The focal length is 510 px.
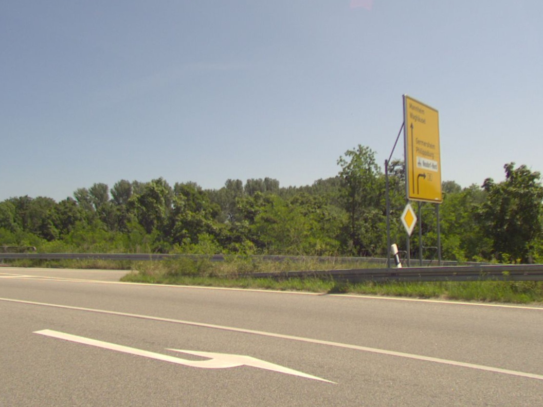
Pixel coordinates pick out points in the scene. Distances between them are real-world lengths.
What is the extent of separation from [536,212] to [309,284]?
13614 millimetres

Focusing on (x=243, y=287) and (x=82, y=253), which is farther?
(x=82, y=253)

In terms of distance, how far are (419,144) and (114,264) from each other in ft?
61.2

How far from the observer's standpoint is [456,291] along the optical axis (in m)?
10.3

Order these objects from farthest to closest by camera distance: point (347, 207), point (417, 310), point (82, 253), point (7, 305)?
point (82, 253), point (347, 207), point (7, 305), point (417, 310)

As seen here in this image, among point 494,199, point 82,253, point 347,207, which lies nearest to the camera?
point 494,199

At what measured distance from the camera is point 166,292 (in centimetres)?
1243

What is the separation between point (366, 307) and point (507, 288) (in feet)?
8.76

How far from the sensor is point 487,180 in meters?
23.5

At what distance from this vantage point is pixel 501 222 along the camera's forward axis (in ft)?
72.8

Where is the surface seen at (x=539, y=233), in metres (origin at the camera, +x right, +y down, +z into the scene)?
(11.39, 1.25, 22.38)

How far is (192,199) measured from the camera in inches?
1394

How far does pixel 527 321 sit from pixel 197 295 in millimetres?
6761

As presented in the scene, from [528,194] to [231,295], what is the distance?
15262mm

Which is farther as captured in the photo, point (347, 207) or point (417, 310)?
point (347, 207)

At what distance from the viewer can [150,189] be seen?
108 feet

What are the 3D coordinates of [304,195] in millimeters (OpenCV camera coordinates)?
(3148, -738, 50139)

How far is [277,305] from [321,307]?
847 millimetres

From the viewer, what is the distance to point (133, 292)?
40.7 feet

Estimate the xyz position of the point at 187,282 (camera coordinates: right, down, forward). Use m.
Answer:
(-2.32, 2.12, 13.98)

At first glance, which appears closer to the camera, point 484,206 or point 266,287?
point 266,287

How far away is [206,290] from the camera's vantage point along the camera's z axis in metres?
12.8

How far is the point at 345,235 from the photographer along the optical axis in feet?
85.3
